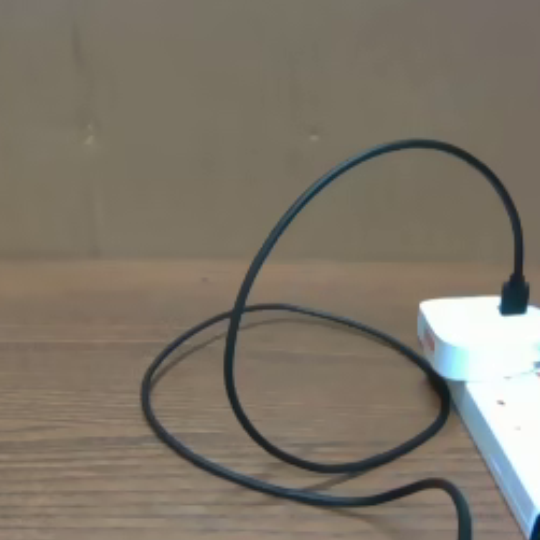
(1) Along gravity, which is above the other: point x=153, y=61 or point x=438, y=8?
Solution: Point x=438, y=8
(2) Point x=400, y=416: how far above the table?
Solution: 0.0in
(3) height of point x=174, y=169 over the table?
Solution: 3.2in
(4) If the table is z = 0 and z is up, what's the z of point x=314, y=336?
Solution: 0.0in
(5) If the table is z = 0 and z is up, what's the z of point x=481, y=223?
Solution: 1.3in
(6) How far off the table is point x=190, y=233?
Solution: 0.8in
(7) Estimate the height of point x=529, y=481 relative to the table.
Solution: 1.0in
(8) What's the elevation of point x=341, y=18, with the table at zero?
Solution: 7.8in
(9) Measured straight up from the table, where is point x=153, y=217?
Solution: 1.4in
